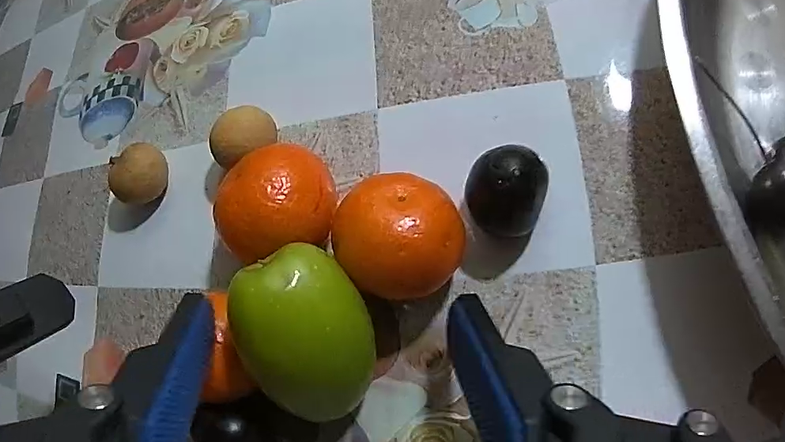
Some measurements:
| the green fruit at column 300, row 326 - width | 3 cm |
